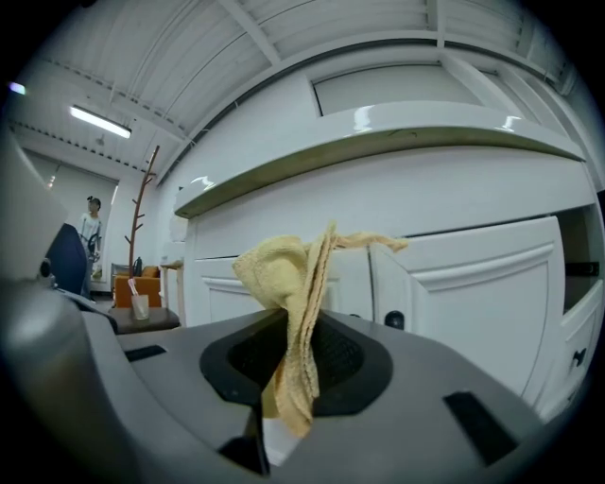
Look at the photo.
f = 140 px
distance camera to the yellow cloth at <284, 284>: 10.3 cm
